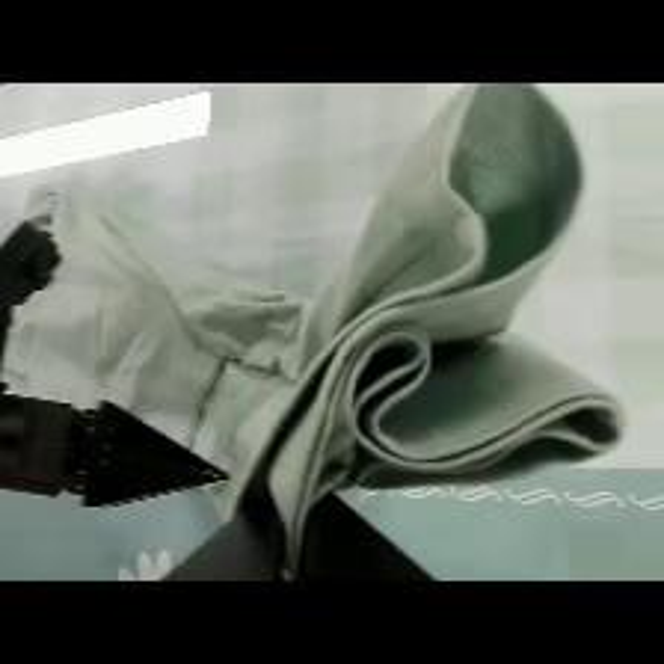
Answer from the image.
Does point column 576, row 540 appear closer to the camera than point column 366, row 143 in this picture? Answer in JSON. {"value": true}
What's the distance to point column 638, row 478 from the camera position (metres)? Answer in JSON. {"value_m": 0.395}
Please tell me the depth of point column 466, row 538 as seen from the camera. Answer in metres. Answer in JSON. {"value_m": 0.424}
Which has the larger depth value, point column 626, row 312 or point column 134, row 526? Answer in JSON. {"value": "point column 134, row 526"}
